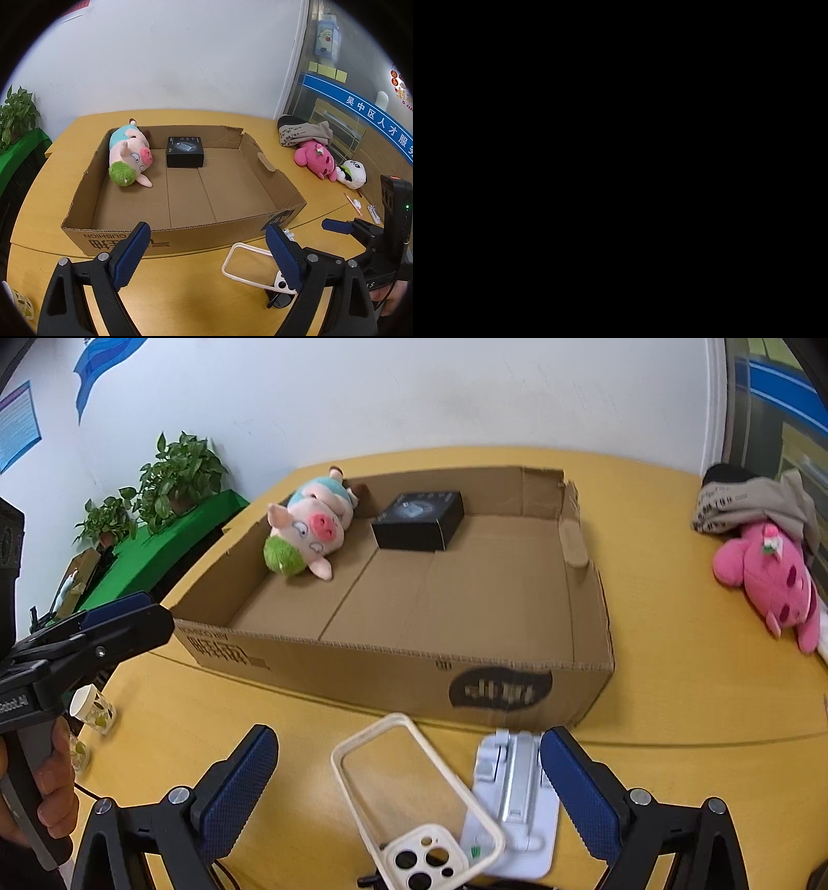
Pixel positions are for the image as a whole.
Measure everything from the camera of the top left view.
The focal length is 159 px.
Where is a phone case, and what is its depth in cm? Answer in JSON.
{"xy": [248, 266], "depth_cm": 25.9}
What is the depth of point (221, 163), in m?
0.480
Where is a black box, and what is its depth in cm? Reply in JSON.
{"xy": [185, 152], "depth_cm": 41.1}
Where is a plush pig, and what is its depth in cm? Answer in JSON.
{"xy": [129, 158], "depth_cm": 30.5}
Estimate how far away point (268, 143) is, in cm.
68.8
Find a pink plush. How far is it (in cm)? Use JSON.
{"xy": [316, 159], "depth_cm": 52.3}
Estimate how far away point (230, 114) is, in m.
0.925
